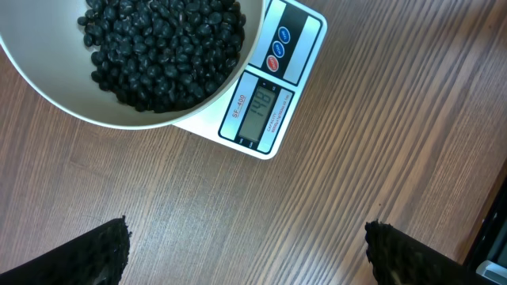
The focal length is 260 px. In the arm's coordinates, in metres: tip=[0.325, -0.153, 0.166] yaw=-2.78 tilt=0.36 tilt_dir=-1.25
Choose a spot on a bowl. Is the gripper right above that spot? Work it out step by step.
Bowl: at (48, 52)
Going straight down, the gripper lands at: (250, 159)
Error right in the picture: about -0.145 m
Error up in the picture: about 0.088 m
Picture right, in the arm's axes = (cos(yaw), sin(yaw)) = (cos(-2.78), sin(-2.78)) = (-0.935, -0.354)
Picture up, in the arm's axes = (-sin(yaw), cos(yaw)) = (0.354, -0.935)
Move = error right * picture right + error up * picture up = -0.145 * (-0.935, -0.354) + 0.088 * (0.354, -0.935) = (0.167, -0.031) m
Goal = tip + move = (0.325, -0.153) + (0.167, -0.031) = (0.492, -0.184) m
Distance to move = sqrt(0.167^2 + (-0.031)^2) = 0.170 m
Lined up (within 0.02 m)? 0.170 >= 0.02, so no
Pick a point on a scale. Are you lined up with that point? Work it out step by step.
Scale: at (245, 121)
Going straight down, the gripper lands at: (250, 159)
Error right in the picture: about -0.004 m
Error up in the picture: about 0.040 m
Picture right, in the arm's axes = (cos(yaw), sin(yaw)) = (cos(-2.78), sin(-2.78)) = (-0.935, -0.354)
Picture up, in the arm's axes = (-sin(yaw), cos(yaw)) = (0.354, -0.935)
Move = error right * picture right + error up * picture up = -0.004 * (-0.935, -0.354) + 0.040 * (0.354, -0.935) = (0.018, -0.036) m
Goal = tip + move = (0.325, -0.153) + (0.018, -0.036) = (0.343, -0.189) m
Distance to move = sqrt(0.018^2 + (-0.036)^2) = 0.040 m
Lined up (within 0.02 m)? 0.040 >= 0.02, so no
